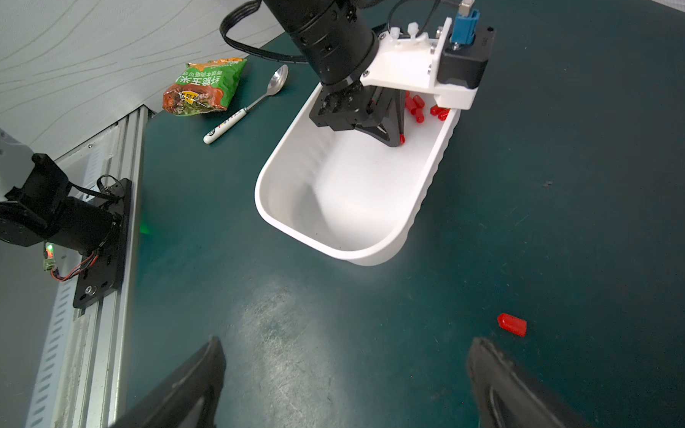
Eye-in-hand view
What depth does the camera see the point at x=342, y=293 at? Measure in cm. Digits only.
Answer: 26.4
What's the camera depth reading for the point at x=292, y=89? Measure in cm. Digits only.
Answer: 45.1
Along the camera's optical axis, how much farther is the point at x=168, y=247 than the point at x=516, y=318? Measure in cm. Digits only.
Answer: 15.6
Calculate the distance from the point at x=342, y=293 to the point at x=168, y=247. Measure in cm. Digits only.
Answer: 27.0
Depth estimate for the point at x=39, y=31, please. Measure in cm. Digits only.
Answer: 43.8
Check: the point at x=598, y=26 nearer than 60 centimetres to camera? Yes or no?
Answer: yes
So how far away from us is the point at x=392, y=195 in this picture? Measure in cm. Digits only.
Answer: 29.5
